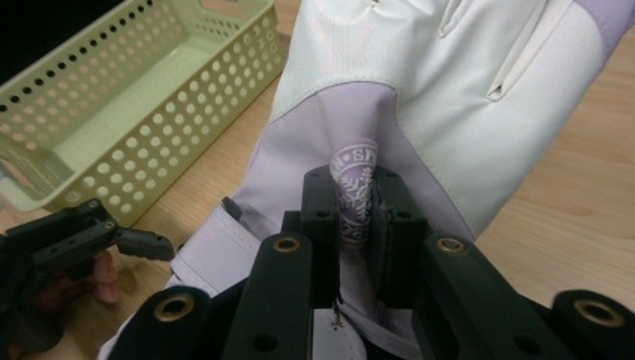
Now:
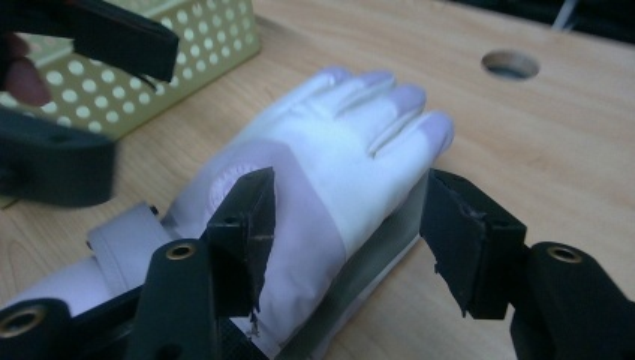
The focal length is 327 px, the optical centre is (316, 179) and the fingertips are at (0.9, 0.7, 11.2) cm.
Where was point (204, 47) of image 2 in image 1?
[235, 85]
